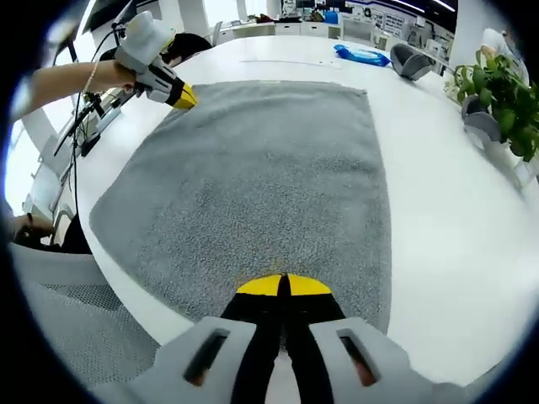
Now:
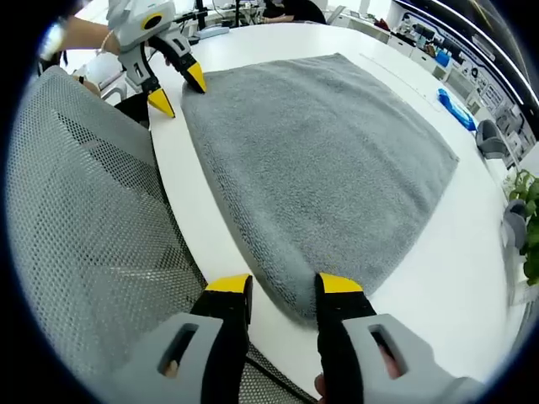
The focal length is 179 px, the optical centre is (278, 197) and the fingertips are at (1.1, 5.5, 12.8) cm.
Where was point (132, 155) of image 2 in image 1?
[90, 284]
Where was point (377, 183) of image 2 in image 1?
[312, 191]
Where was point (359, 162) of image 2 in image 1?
[280, 186]
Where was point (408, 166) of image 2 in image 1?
[326, 143]
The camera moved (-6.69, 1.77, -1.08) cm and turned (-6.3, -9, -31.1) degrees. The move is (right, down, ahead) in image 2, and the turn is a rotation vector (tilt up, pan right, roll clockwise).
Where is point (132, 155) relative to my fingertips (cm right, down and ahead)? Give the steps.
Match in image 1: (90, 284)
Lens distortion: too large to triangulate
Estimated depth: about 14.5 cm
Right of the camera: about -16.2 cm
Down from the camera: about -4.7 cm
From the fingertips = (right, down, depth) - fingertips = (-16.2, -4.7, 14.5) - (1.1, 5.5, 12.8) = (-17.3, -10.2, 1.7) cm
Between the fingers? no
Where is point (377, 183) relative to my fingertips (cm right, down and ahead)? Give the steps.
Match in image 1: (312, 191)
Lens distortion: too large to triangulate
Estimated depth: about 16.3 cm
Right of the camera: about 10.2 cm
Down from the camera: about -1.4 cm
From the fingertips = (right, down, depth) - fingertips = (10.2, -1.4, 16.3) - (1.1, 5.5, 12.8) = (9.1, -6.9, 3.5) cm
Between the fingers? no
